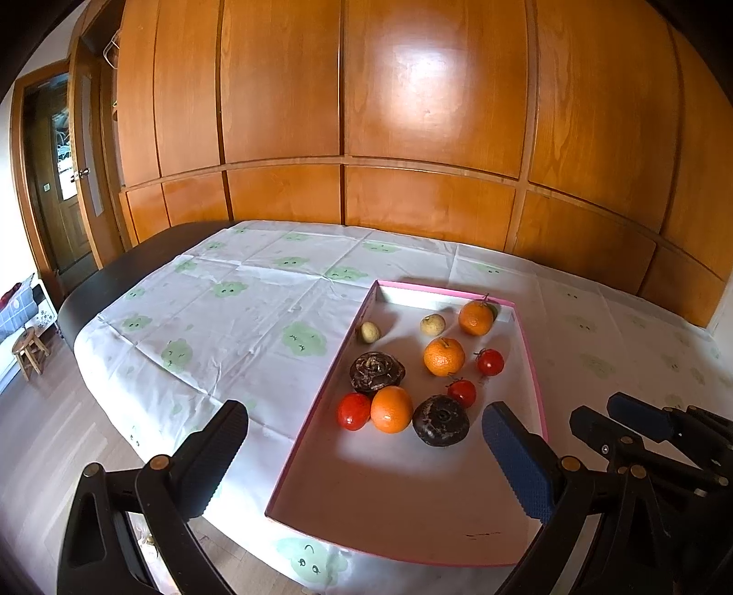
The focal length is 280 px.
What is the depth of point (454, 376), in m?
0.27
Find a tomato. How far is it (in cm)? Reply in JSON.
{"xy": [353, 411], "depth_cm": 21.2}
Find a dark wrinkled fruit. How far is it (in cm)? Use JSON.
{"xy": [440, 419], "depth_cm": 20.2}
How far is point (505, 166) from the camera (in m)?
0.44
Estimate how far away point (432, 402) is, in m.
0.21
